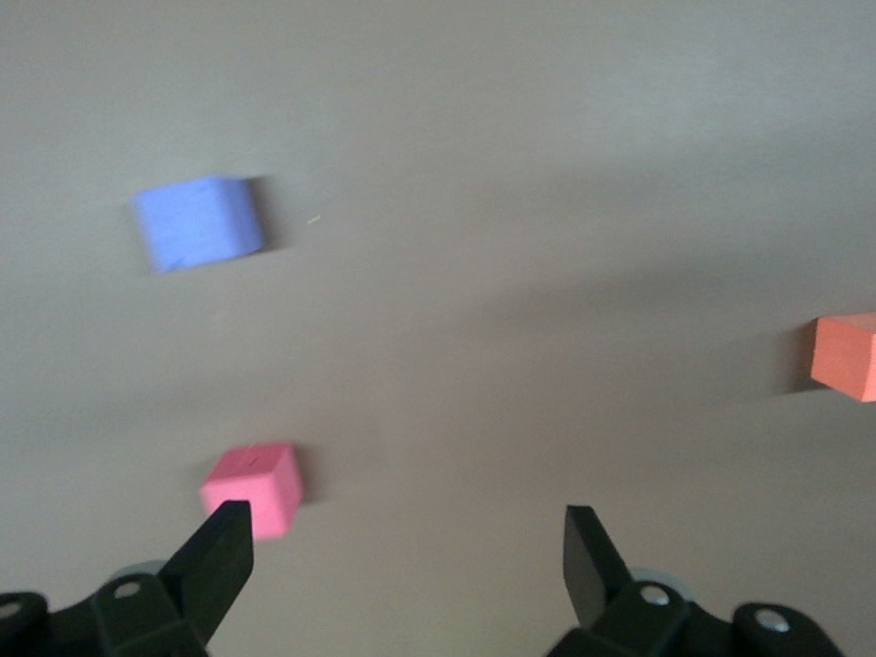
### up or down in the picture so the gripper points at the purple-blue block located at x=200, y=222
up

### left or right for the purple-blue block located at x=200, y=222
left

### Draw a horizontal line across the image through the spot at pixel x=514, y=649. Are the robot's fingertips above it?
Yep

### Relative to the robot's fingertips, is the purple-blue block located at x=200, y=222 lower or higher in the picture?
Higher

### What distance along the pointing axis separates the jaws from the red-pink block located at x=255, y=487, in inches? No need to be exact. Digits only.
11

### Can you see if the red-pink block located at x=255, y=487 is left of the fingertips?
Yep

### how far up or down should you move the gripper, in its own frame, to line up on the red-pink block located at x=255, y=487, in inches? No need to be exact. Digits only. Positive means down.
4

